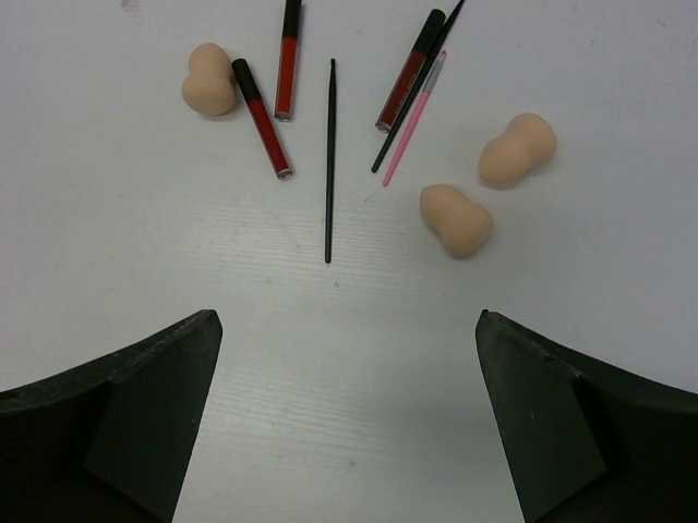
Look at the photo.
The pink stick at x=414, y=114 is at a depth of 33 cm.
In this image, the depth of the thin black brush at x=329, y=163 is roughly 33 cm.
Going straight from the spot at pixel x=194, y=287 to the pink stick at x=414, y=114 covers 22 cm.
The z-distance from the camera to the spot at pixel x=81, y=101 is 36 cm.
The spot at pixel x=194, y=287 appears at a camera distance of 33 cm.
The camera is separated from the spot at pixel x=525, y=290 by 31 cm.
